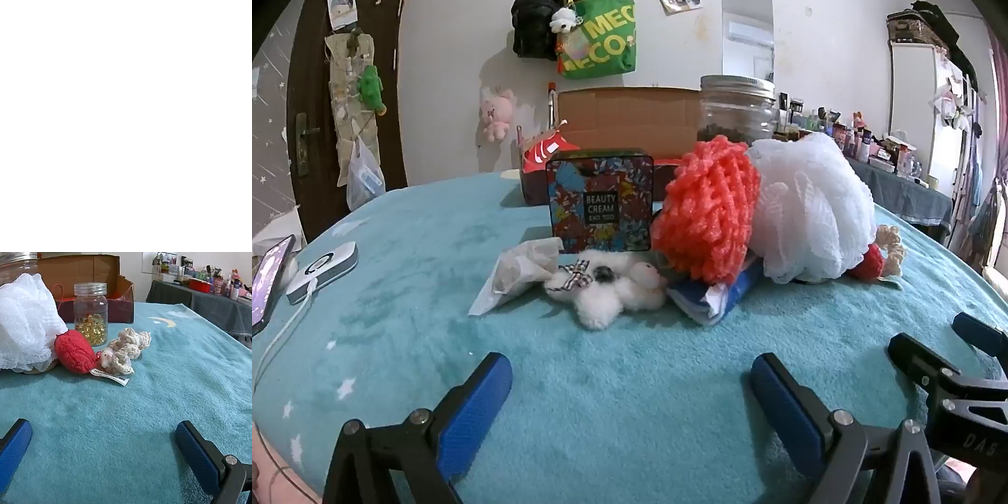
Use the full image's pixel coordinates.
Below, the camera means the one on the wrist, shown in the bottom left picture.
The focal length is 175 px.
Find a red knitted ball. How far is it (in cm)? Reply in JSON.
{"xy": [74, 350], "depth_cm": 14.7}
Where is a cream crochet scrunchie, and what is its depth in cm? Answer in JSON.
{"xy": [127, 350], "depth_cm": 15.2}
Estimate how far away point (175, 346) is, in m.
0.226
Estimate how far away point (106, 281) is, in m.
0.482
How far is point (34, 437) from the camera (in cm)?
10.3
